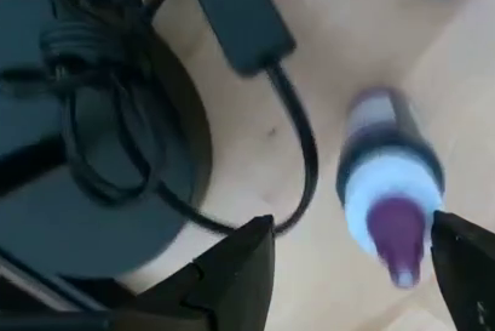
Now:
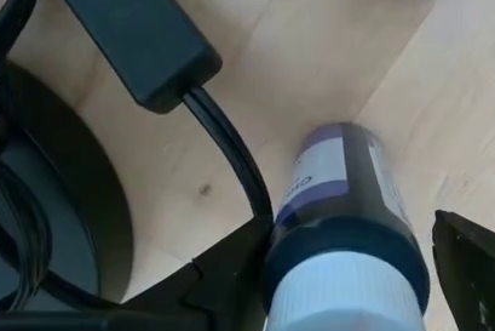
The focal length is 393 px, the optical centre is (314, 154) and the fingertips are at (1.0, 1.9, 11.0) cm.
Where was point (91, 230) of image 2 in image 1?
[189, 152]
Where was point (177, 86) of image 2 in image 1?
[261, 61]
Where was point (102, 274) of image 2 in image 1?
[193, 187]
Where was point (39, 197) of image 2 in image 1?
[156, 124]
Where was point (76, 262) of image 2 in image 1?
[179, 176]
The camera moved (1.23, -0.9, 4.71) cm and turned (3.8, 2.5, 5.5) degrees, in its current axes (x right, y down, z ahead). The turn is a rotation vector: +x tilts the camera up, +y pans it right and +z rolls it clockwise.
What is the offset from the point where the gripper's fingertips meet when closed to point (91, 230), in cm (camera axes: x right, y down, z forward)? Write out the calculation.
Same point in image 1: (189, 152)
Lens distortion: small
Without the rotation = (189, 152) rotated by (-3.8, -2.5, -5.5) degrees = (171, 191)
Shift in x = 171 − 91 = 80 px
Pixels from centre = 171 − 314 = -143 px
Depth = (focal length × move right − pixels from centre × move ahead) / shift = (393 × 1.23 − (-143) × 4.71) / 80 = (483.39 − (-673.53)) / 80 = 1156.92 / 80 = 14.5 cm
Right of the camera = (x − centre x) × depth / focal length = (91 − 314) × 14.5 / 393 = -8.2 cm
Down from the camera = (y − centre y) × depth / focal length = (230 − 154) × 14.5 / 393 = 2.8 cm
Offset = (right, down, depth) − fingertips = (-8.2, 2.8, 14.5) − (1.0, 1.9, 11.0) = (-9.2, 0.9, 3.5) cm
Would closing now pinch that exact spot? no
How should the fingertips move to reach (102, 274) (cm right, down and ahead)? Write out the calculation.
Same point in image 1: (193, 187)
Lens distortion: small
Without the rotation = (193, 187) rotated by (-3.8, -2.5, -5.5) degrees = (178, 227)
Shift in x = 178 − 102 = 76 px
Pixels from centre = 178 − 314 = -136 px
Depth = (focal length × move right − pixels from centre × move ahead) / shift = (393 × 1.23 − (-136) × 4.71) / 76 = (483.39 − (-640.56)) / 76 = 1123.95 / 76 = 14.8 cm
Right of the camera = (x − centre x) × depth / focal length = (102 − 314) × 14.8 / 393 = -8.0 cm
Down from the camera = (y − centre y) × depth / focal length = (274 − 154) × 14.8 / 393 = 4.5 cm
Offset = (right, down, depth) − fingertips = (-8.0, 4.5, 14.8) − (1.0, 1.9, 11.0) = (-9.0, 2.6, 3.8) cm
Would closing now pinch that exact spot? no
